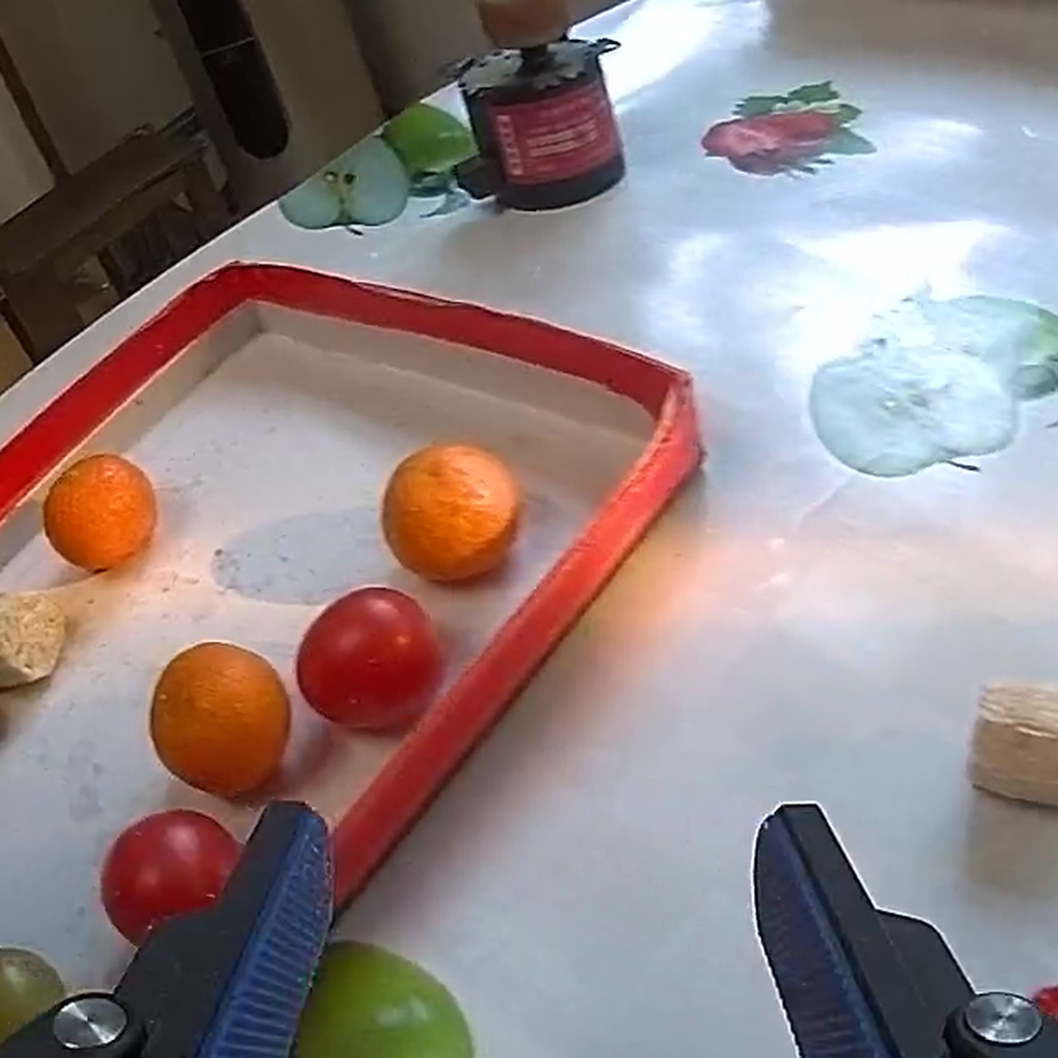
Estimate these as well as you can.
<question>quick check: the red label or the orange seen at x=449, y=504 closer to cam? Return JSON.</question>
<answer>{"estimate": "orange"}</answer>
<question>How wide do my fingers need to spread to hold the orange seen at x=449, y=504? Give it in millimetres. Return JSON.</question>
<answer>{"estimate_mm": 34}</answer>
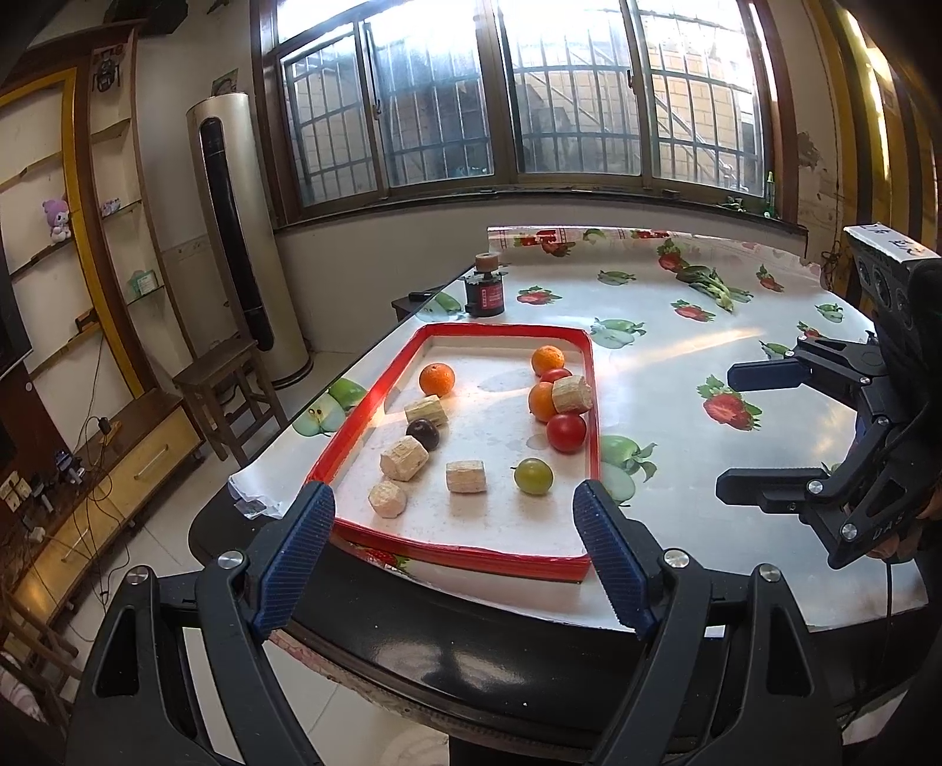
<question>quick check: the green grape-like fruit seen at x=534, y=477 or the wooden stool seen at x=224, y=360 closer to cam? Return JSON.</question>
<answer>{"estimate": "green grape-like fruit"}</answer>
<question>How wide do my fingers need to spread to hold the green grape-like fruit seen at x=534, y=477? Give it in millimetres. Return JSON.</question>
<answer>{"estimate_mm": 28}</answer>
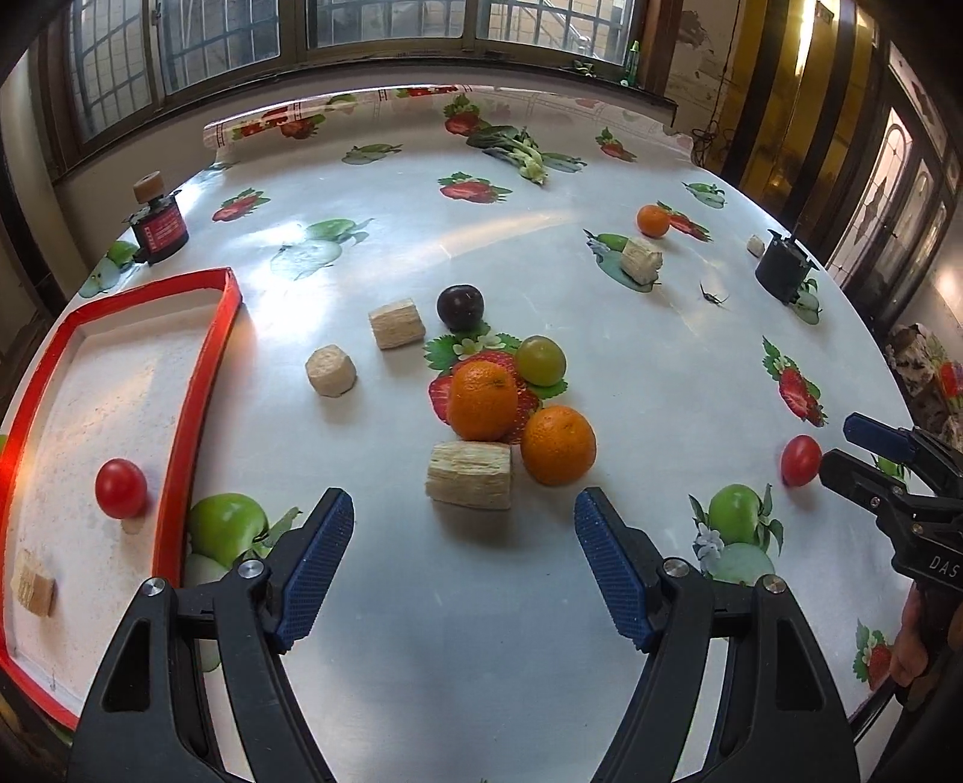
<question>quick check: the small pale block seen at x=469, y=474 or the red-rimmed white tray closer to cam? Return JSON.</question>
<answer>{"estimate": "small pale block"}</answer>
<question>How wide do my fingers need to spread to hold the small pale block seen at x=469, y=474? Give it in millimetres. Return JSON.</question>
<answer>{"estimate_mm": 33}</answer>
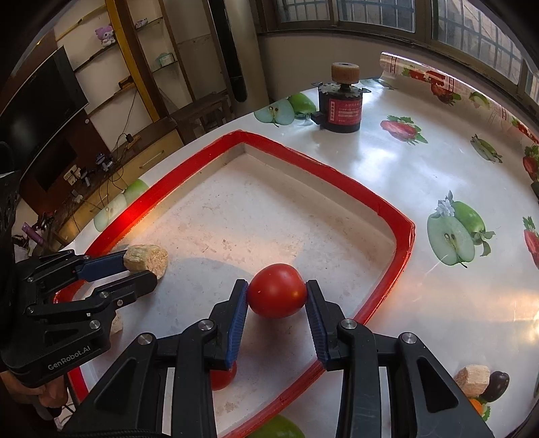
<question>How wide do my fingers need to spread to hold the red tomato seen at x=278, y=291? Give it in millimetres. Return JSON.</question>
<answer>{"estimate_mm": 32}</answer>
